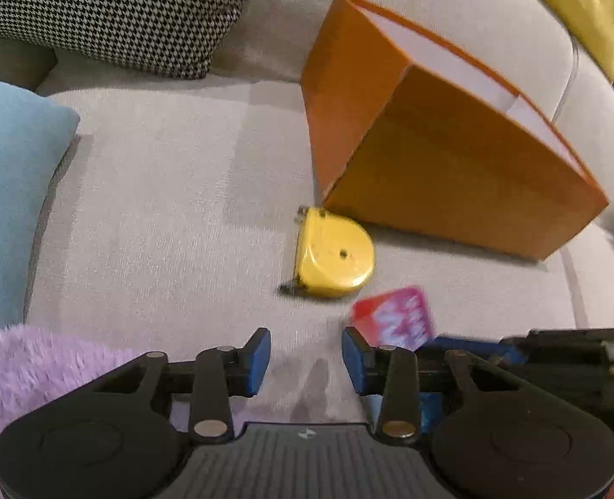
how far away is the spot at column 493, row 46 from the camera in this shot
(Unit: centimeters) 30.3cm, roughly.
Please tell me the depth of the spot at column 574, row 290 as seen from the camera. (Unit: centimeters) It's about 34.6cm away.
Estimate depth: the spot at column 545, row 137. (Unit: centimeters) I'd say 30.1cm.
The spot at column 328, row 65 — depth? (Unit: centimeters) Around 23.9cm.
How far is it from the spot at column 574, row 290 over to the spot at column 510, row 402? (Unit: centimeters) My estimate is 44.7cm.
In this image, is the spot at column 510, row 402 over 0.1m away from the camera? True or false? false
